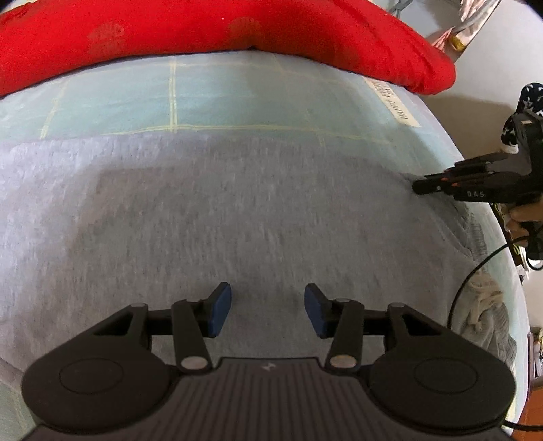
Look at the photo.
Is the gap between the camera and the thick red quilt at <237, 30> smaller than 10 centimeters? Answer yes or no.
No.
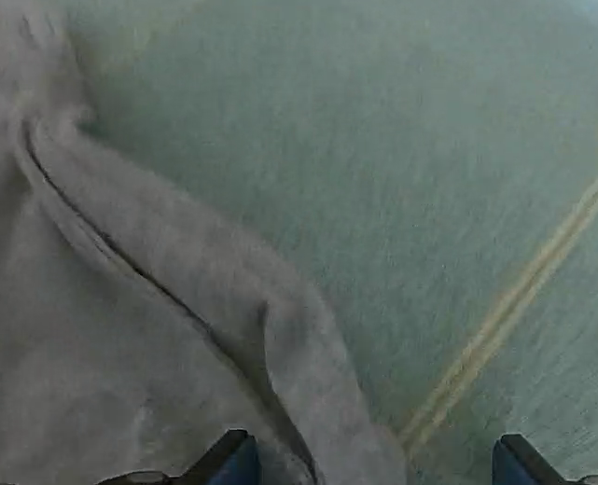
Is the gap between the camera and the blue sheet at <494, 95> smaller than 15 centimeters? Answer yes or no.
No.
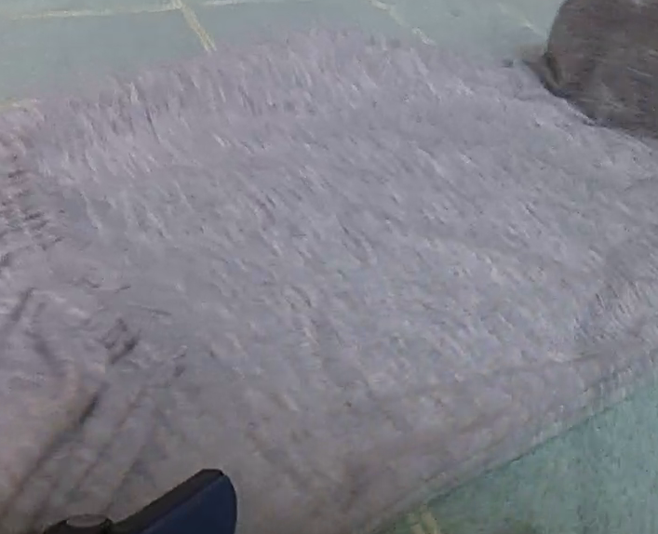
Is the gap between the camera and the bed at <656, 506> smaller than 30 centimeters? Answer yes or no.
Yes.
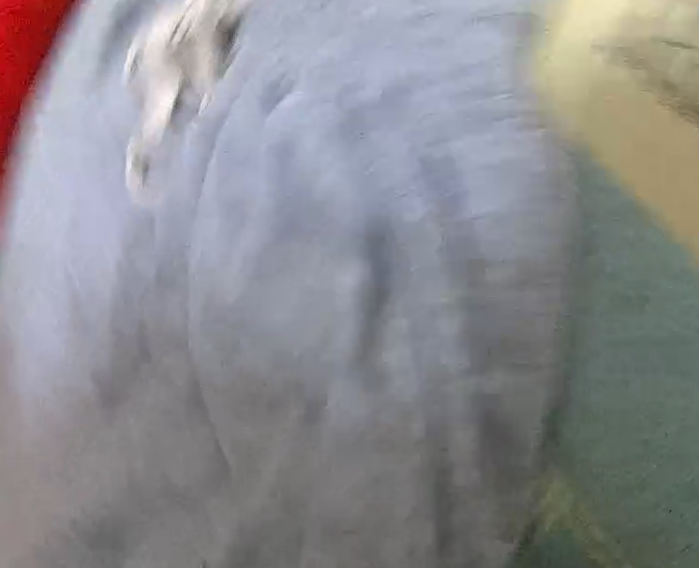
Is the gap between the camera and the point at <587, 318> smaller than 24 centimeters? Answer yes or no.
Yes.
